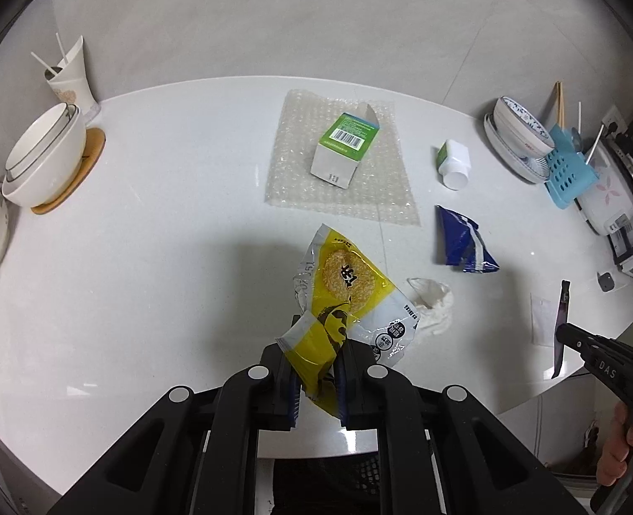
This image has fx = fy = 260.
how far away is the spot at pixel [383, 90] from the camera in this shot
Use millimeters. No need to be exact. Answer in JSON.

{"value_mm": 409}

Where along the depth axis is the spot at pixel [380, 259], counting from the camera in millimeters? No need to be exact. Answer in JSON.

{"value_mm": 257}

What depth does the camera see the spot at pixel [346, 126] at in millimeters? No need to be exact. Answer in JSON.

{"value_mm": 256}

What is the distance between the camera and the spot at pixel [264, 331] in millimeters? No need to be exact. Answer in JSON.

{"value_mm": 213}

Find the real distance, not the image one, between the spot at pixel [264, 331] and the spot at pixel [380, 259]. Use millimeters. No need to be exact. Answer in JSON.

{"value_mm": 133}

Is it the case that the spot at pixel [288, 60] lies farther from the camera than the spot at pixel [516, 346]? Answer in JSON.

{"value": true}

